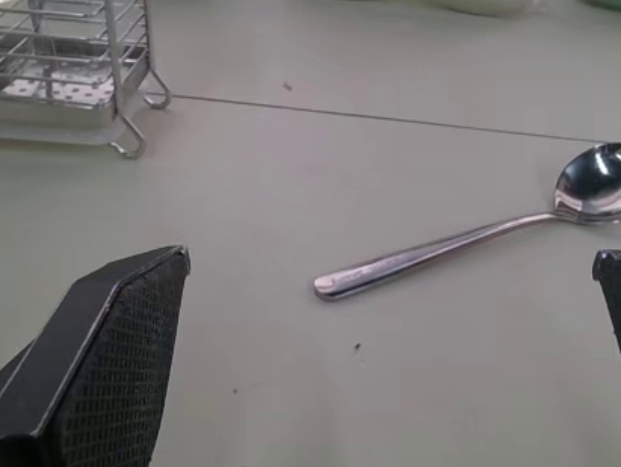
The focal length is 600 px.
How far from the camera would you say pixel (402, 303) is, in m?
approximately 0.218 m
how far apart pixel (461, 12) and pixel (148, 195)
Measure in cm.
approximately 38.9 cm
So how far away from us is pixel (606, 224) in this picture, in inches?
approximately 10.6 in
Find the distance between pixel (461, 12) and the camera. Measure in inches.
approximately 21.1 in
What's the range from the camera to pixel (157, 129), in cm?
approximately 31.1 cm
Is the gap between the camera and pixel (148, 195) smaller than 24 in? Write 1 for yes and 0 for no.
1
